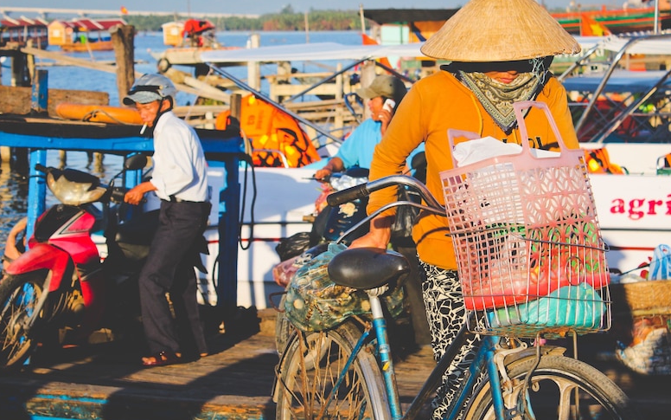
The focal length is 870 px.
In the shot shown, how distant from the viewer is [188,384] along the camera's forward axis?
5605 mm

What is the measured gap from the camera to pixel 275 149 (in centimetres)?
1092

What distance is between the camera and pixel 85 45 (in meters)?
68.5

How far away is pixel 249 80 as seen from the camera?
19862 mm

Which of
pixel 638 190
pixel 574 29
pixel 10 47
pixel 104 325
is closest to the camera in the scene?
pixel 104 325

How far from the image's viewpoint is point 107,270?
6265mm

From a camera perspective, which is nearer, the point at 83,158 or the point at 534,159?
the point at 534,159

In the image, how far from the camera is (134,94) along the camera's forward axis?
5.78m

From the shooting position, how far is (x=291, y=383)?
3.71 m

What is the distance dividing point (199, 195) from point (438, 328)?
2.98m

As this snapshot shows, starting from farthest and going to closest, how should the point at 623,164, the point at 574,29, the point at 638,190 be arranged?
the point at 574,29, the point at 623,164, the point at 638,190

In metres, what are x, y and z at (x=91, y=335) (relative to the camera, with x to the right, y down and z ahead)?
(-1.81, 0.93, 6.54)

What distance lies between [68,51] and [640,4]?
43341mm

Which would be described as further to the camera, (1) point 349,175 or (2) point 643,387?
(1) point 349,175

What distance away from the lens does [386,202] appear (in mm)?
3298

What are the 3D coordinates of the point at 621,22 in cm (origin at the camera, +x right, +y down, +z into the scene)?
(1368, -894, 4160)

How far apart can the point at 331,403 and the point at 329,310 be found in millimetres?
430

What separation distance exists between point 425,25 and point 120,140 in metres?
16.1

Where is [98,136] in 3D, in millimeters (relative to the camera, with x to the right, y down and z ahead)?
(-1634, -506, 6049)

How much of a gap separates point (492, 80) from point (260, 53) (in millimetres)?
8501

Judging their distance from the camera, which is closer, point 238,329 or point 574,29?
point 238,329

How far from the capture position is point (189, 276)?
20.5 feet

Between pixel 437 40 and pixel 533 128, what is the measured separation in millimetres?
468
